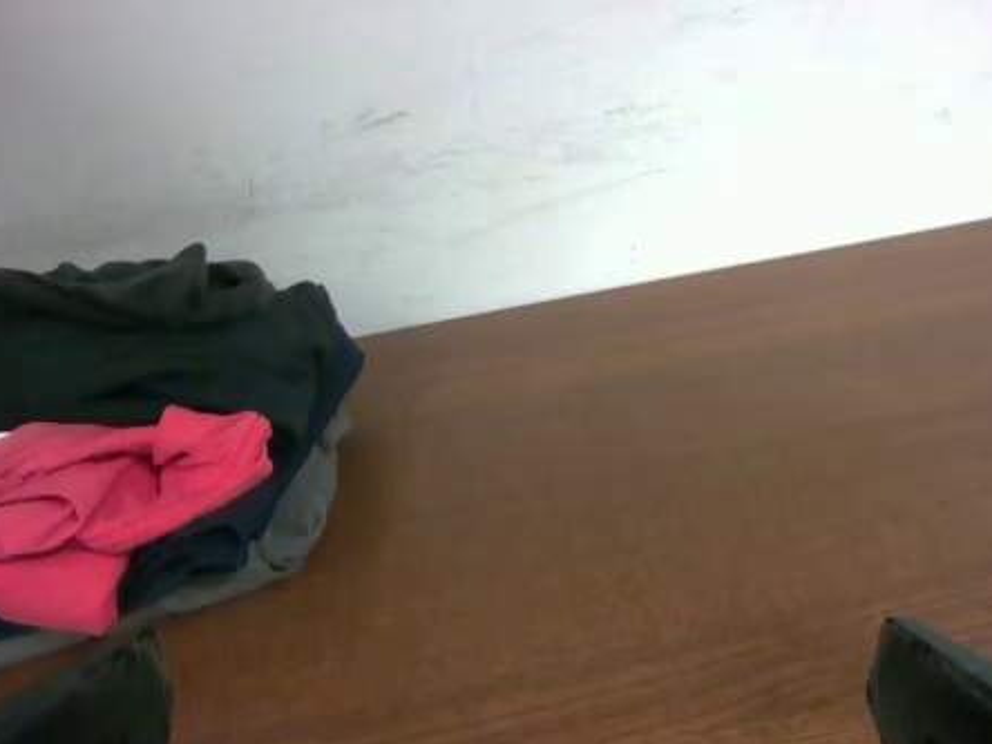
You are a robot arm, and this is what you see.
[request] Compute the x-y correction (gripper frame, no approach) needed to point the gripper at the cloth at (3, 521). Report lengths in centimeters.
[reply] left: 21.4 / down: 10.1
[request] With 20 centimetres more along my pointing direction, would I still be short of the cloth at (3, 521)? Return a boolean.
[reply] false
